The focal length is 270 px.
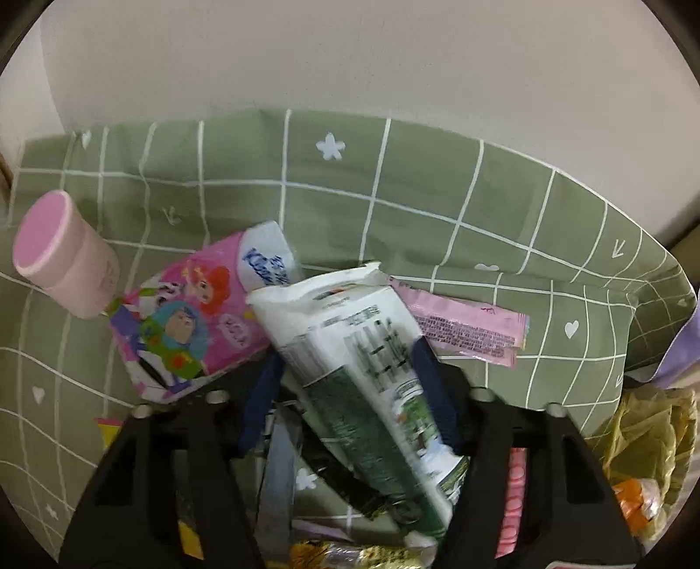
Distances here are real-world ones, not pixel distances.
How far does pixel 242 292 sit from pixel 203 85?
114 millimetres

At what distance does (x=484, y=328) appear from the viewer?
0.155 meters

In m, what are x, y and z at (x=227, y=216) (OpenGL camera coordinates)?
(-0.070, 0.038, -0.143)

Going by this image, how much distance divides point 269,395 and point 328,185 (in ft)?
0.337

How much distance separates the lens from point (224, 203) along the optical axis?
138mm

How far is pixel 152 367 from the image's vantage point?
10.8 centimetres

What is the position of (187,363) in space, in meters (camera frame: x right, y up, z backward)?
(-0.080, -0.041, -0.112)

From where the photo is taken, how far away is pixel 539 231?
12.2 centimetres

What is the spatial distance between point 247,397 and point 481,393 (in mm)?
77

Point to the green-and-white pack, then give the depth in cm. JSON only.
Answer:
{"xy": [372, 385], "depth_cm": 10.0}

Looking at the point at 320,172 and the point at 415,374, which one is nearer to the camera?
the point at 415,374

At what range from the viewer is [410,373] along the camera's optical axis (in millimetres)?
106

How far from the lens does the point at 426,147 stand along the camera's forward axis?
113mm

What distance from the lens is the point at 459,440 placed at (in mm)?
64

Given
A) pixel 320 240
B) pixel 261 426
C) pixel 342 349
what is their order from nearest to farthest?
pixel 261 426
pixel 342 349
pixel 320 240

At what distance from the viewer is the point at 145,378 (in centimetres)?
10.7

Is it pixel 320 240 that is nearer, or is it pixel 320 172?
pixel 320 172
